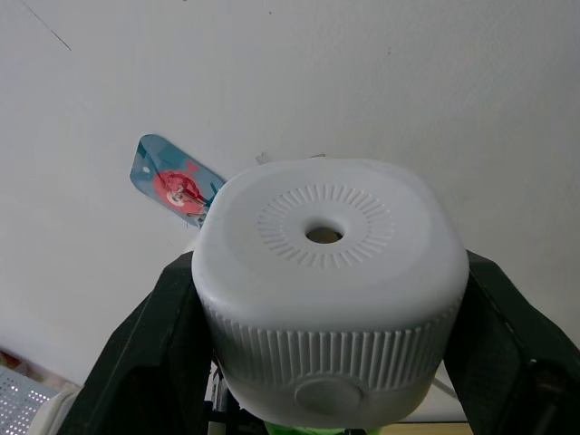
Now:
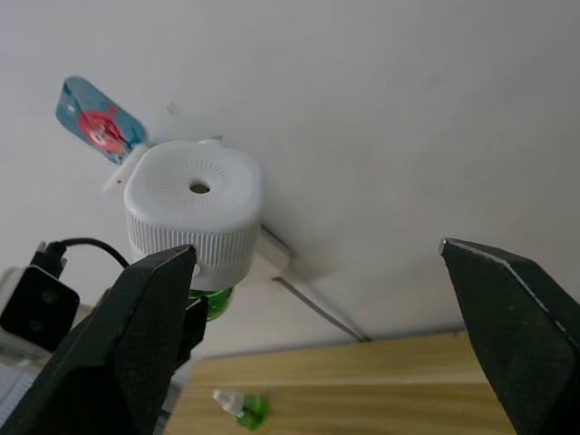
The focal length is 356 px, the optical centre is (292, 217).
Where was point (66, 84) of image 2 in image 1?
[141, 144]
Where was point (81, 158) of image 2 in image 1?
[156, 221]
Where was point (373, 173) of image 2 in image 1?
[532, 217]
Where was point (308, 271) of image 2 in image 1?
hidden
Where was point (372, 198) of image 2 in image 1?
[526, 249]
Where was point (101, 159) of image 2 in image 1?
[177, 223]
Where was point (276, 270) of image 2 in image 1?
hidden
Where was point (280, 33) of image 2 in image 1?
[409, 50]
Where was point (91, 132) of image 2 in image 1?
[168, 193]
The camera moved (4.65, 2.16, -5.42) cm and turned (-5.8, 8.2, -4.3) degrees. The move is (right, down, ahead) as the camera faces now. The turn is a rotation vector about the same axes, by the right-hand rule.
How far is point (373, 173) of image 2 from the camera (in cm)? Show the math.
Same point in image 1: (532, 217)
Lens distortion: small
Corrected for the turn = (532, 217) rotated by (5.8, -8.2, 4.3) degrees = (465, 197)
Disparity in x = 465 - 373 = 92 px
Pixels from centre = 465 - 292 = 173 px
Depth = (focal length * move right - pixels from centre * move ahead) / disparity = (356 * 4.65 - 173 * (-5.42)) / 92 = (1655.4 - (-937.66)) / 92 = 2593.06 / 92 = 28.2 cm
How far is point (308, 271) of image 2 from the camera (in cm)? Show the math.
Same point in image 1: hidden, so can't triangulate
Depth ≈ 39.0 cm
